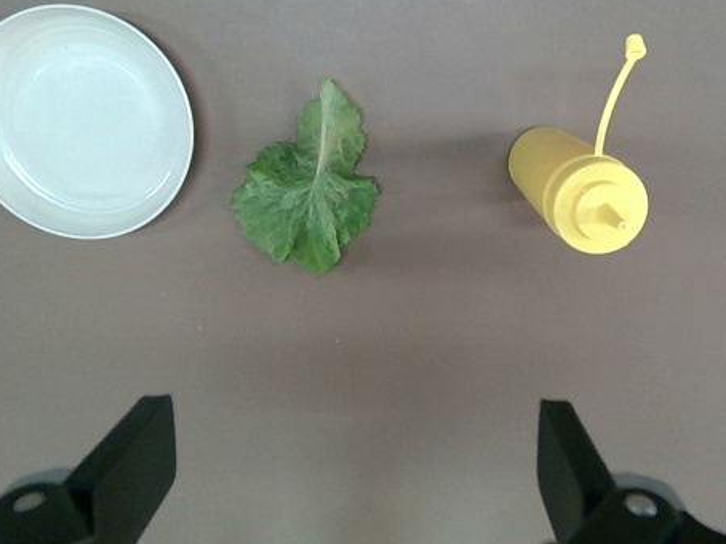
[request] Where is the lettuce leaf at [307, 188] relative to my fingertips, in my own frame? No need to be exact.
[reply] The lettuce leaf at [307, 188] is 7 cm left, 2 cm up and 39 cm forward.
